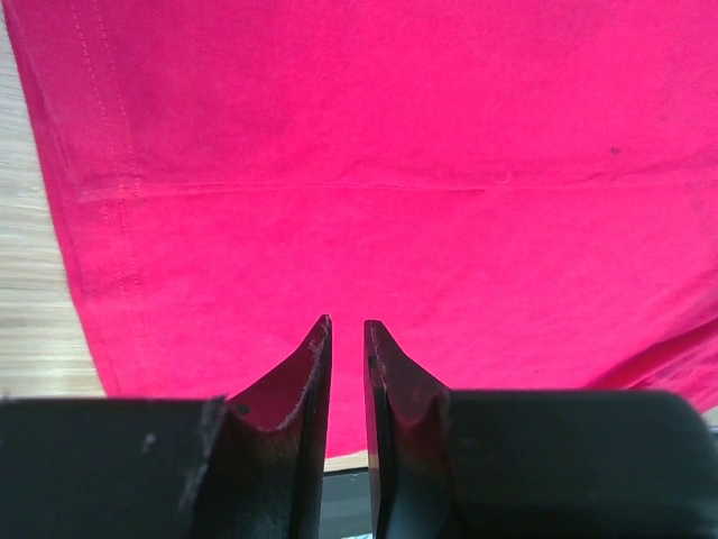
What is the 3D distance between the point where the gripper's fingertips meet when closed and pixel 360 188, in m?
0.083

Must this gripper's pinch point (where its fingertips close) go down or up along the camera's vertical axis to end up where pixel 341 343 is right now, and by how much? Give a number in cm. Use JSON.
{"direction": "down", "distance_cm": 2.5}

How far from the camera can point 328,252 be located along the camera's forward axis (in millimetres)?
226

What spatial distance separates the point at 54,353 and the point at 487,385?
11.17 inches

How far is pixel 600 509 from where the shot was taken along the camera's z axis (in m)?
0.029

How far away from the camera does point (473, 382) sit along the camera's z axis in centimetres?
33.3

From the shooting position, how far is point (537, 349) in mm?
332

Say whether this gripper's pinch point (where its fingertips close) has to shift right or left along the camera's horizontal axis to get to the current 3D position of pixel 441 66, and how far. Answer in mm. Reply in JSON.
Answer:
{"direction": "right", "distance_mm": 38}

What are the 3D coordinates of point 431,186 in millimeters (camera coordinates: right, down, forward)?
(35, -42, 219)

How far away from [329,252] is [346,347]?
0.239 ft

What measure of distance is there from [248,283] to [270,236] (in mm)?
29

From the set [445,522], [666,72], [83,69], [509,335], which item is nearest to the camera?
[445,522]

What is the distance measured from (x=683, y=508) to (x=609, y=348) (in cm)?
38.2

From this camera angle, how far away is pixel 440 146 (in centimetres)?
20.7

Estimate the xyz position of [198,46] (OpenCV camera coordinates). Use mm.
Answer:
(-57, -80, 155)

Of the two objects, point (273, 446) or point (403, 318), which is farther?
point (403, 318)

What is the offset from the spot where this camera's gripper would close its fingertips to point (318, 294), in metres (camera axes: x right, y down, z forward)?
(-0.019, -0.006, 0.091)

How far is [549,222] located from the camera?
0.258 metres

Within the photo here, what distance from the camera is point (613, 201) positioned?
0.861 ft

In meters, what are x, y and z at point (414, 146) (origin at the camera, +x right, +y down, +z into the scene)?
(0.025, -0.058, 0.204)

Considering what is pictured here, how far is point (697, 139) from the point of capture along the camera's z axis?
0.252 metres

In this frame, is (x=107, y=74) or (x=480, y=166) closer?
(x=107, y=74)

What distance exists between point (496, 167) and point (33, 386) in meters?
0.263

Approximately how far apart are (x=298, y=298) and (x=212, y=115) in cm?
10.4

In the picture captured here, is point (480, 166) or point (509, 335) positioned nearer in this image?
point (480, 166)

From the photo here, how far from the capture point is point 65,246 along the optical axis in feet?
0.611

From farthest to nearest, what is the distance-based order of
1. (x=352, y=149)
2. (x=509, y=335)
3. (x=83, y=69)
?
1. (x=509, y=335)
2. (x=352, y=149)
3. (x=83, y=69)
